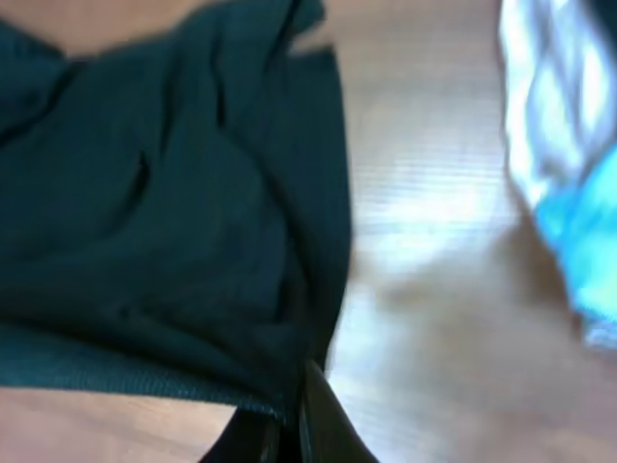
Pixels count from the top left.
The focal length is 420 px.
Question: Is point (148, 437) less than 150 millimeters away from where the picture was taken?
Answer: no

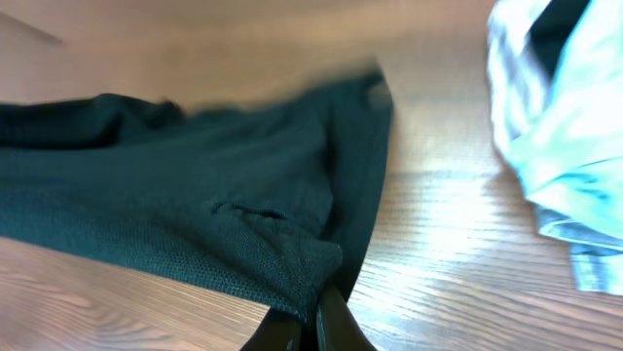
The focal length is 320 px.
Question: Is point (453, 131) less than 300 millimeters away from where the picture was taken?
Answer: no

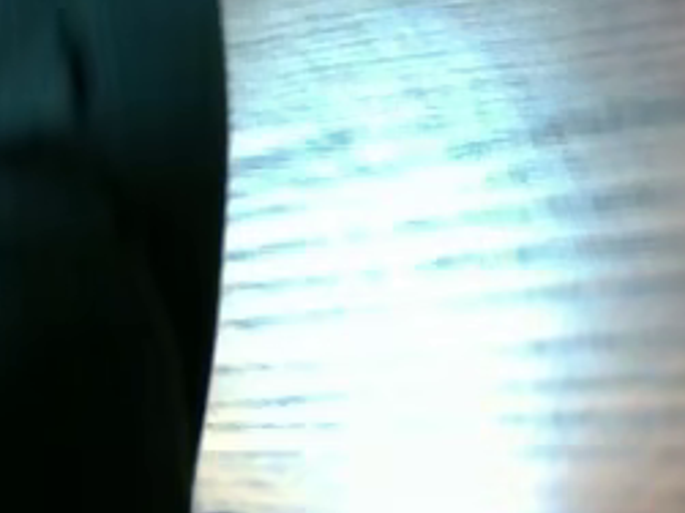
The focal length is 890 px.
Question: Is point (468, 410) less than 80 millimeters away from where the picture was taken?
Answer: no

